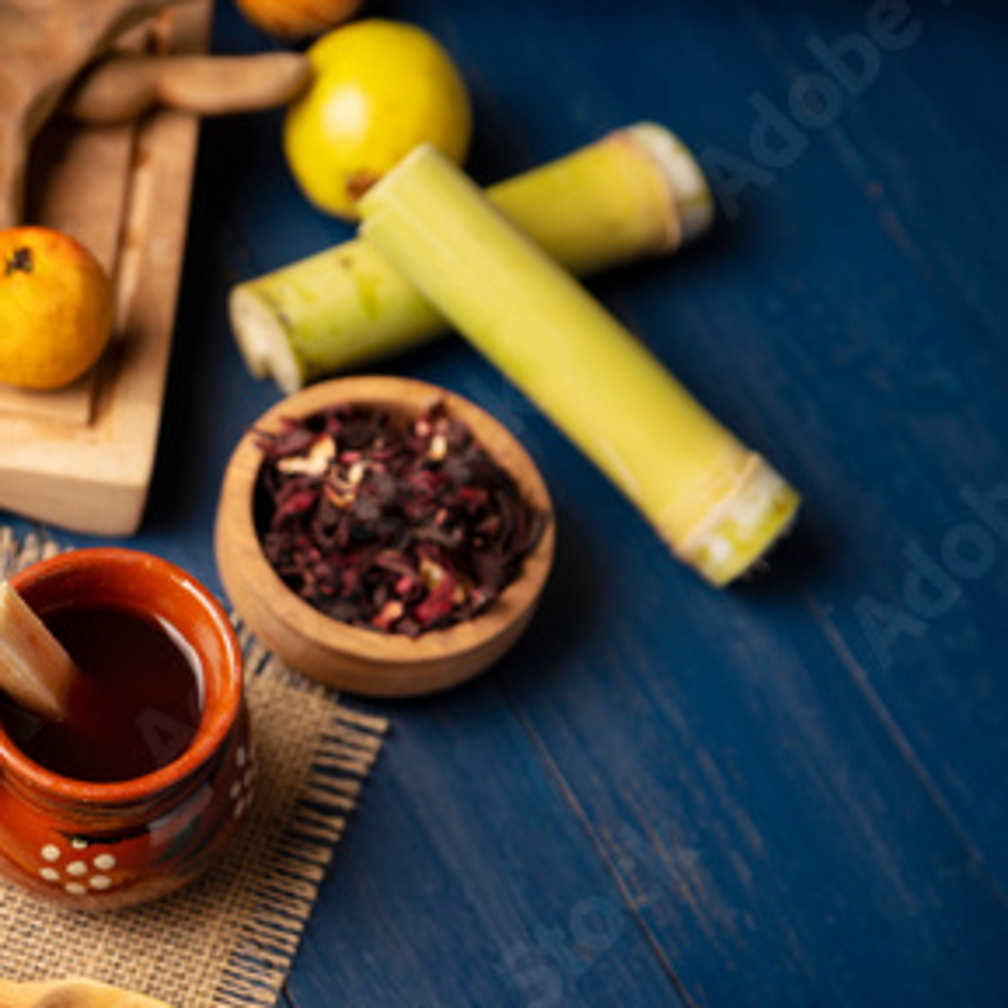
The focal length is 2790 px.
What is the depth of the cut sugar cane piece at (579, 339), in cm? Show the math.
Opposite edges: (386, 173), (767, 554)
Physical size: about 15.2 cm
Size in pixels = sqrt((767 - 386)^2 + (554 - 173)^2) = 539 px
Distance from the camera = focal length * physical size / size in pixels = 2790 * 15.2 / 539 = 78.7 cm
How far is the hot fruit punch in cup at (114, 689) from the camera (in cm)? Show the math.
Opposite edges: (0, 697), (201, 696)
Physical size: about 5.0 cm
Size in pixels = sqrt((201 - 0)^2 + (697 - 696)^2) = 201 px
Distance from the camera = focal length * physical size / size in pixels = 2790 * 5.0 / 201 = 69.4 cm
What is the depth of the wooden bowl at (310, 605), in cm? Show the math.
Opposite edges: (213, 537), (555, 537)
Physical size: about 9.3 cm
Size in pixels = 555 - 213 = 342 px
Distance from the camera = focal length * physical size / size in pixels = 2790 * 9.3 / 342 = 75.9 cm
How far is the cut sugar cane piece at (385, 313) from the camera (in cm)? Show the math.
Opposite edges: (241, 356), (702, 167)
Physical size: about 14.5 cm
Size in pixels = sqrt((702 - 241)^2 + (356 - 167)^2) = 498 px
Distance from the camera = focal length * physical size / size in pixels = 2790 * 14.5 / 498 = 81.2 cm
